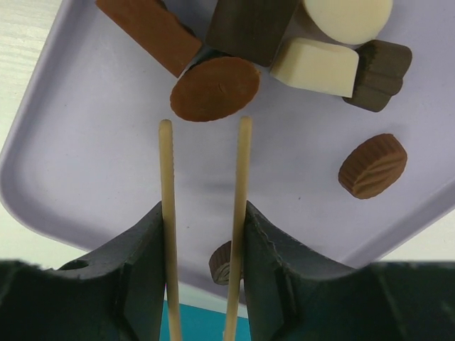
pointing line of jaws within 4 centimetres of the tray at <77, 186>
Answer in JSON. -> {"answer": false}
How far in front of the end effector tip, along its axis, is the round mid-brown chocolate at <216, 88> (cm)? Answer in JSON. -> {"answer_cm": 2}
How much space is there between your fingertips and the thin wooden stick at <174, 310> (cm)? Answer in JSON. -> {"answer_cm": 5}
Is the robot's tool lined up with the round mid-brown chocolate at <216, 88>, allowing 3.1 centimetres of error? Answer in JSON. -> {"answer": false}
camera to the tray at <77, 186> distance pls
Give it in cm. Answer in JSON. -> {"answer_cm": 16}
